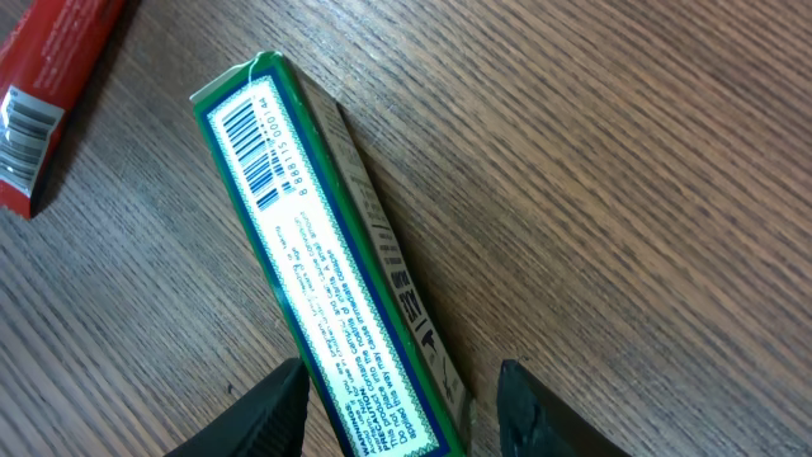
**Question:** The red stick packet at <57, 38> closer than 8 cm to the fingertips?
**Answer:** Nope.

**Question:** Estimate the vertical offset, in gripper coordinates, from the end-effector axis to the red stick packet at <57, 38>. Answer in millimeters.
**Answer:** The up/down move of the end effector in its own frame that lines it up with the red stick packet at <57, 38> is 72 mm up.

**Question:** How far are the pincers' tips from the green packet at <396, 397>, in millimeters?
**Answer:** The straight-line distance between the gripper tips and the green packet at <396, 397> is 12 mm.

